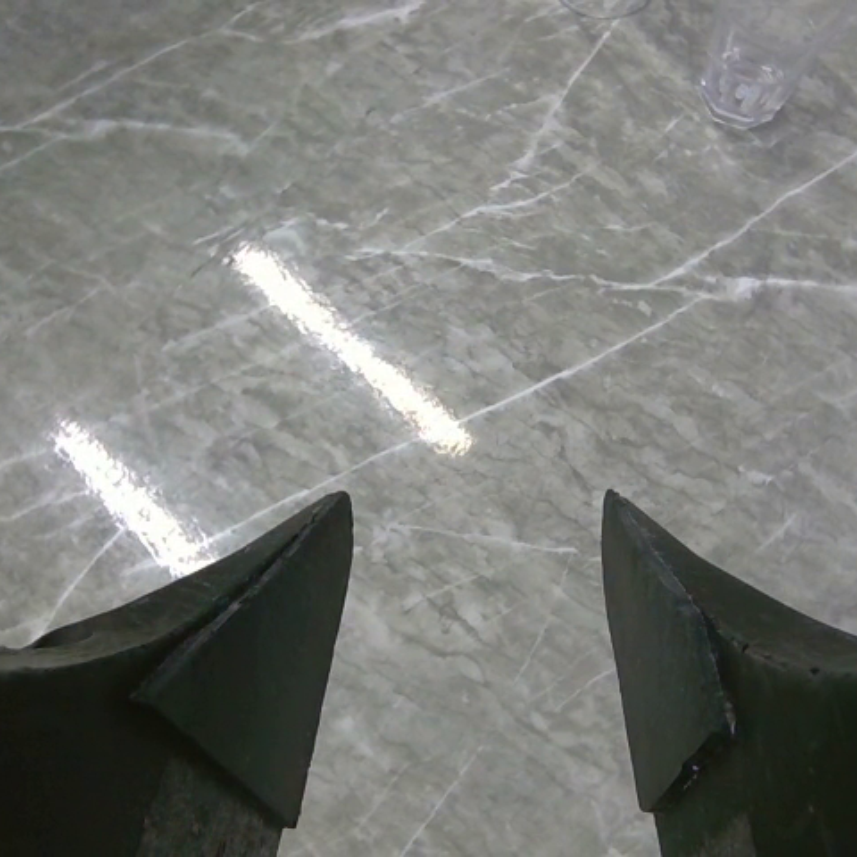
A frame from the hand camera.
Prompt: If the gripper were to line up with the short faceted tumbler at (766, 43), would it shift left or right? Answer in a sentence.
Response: Relative to the gripper, the short faceted tumbler at (766, 43) is on the right.

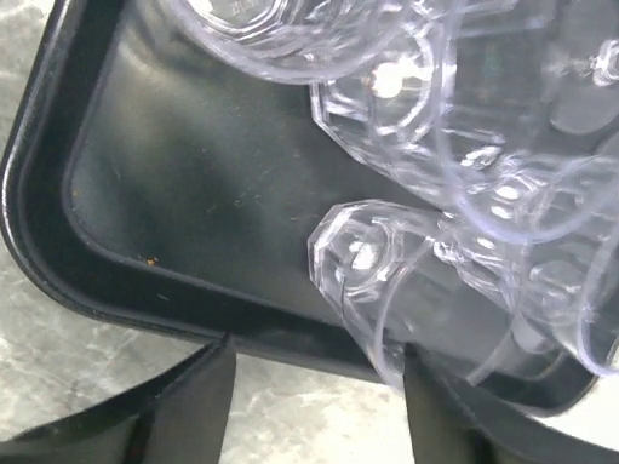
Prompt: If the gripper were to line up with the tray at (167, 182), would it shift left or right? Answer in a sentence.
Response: Relative to the gripper, the tray is on the left.

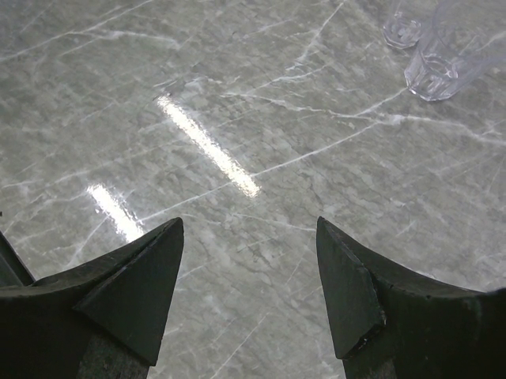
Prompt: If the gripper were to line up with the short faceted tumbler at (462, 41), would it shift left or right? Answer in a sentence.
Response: Relative to the gripper, the short faceted tumbler at (462, 41) is on the right.

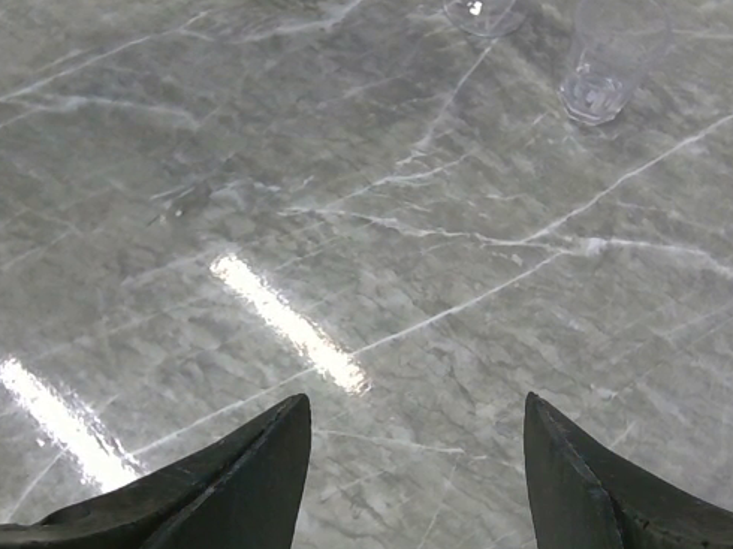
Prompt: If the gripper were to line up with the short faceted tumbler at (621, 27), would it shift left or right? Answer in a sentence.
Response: Relative to the gripper, the short faceted tumbler at (621, 27) is on the right.

